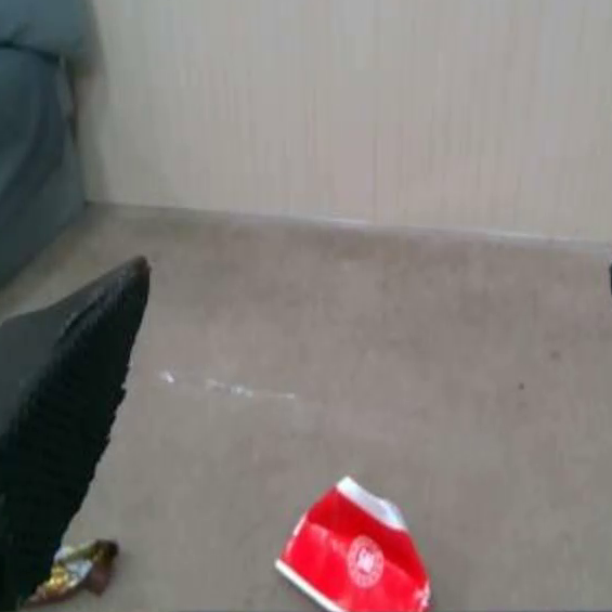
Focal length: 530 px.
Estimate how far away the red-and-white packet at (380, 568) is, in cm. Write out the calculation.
Physical size ≈ 14.6 cm
Edge pixels: (300, 520), (429, 598)
Size in pixels = √((429 − 300)² + (598 − 520)²) = 151 px
Depth = focal length × physical size ÷ size in pixels = 530 × 14.6 ÷ 151 = 51.2 cm
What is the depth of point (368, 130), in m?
1.04
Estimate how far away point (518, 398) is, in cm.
73.3
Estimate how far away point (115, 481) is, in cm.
63.6
